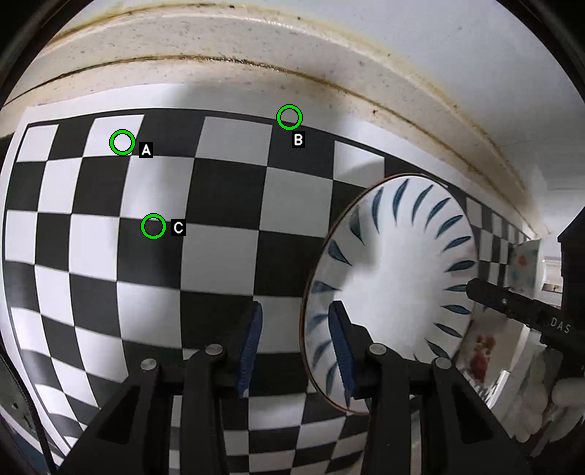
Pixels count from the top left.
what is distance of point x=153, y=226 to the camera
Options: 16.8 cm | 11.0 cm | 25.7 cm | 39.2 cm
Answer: 11.0 cm
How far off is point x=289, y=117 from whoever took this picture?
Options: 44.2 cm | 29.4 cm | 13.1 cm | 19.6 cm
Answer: 13.1 cm
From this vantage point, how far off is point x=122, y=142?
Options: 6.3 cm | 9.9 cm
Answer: 9.9 cm
